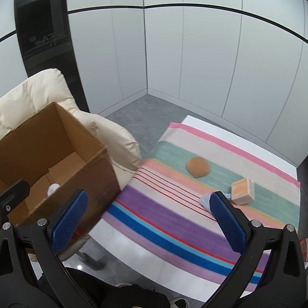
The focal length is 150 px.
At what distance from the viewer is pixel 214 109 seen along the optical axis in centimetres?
118.7

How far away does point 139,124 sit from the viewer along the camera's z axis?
1259mm

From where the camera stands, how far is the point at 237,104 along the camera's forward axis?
1.002m

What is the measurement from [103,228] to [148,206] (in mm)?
122

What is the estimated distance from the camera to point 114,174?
0.300 meters

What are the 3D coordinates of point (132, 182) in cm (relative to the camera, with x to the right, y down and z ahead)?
(-5.6, 7.4, 37.8)

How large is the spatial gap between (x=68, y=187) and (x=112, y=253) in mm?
183

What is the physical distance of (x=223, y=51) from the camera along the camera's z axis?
0.789 meters

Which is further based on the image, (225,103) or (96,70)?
(225,103)

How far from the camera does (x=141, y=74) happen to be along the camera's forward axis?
1.382m

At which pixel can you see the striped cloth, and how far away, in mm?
(195, 201), 341 mm

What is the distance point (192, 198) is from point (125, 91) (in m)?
1.303

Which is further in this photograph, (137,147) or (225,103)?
(225,103)

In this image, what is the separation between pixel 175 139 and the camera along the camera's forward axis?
483 mm

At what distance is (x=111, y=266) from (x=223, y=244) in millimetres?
598

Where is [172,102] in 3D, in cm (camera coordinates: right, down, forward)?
(19.3, -54.1, 147.3)

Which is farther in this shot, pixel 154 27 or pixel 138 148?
pixel 154 27

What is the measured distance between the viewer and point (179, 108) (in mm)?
1416
